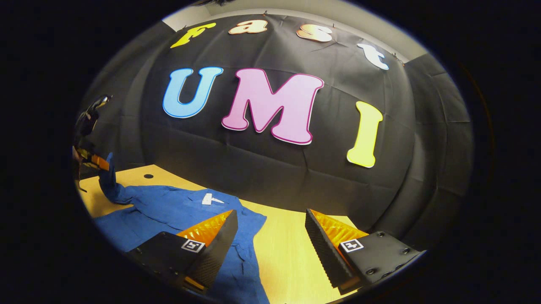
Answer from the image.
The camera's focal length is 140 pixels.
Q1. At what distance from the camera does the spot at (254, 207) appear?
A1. The depth is 50.2 centimeters.

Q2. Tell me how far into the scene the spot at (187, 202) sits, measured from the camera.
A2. 38.7 centimeters from the camera.

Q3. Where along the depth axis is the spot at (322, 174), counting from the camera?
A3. Roughly 49.2 centimeters from the viewpoint.

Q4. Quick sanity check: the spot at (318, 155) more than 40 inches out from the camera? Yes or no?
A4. no

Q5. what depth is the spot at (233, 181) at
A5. Estimated at 53.8 centimeters.

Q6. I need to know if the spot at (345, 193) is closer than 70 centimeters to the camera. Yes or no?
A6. yes

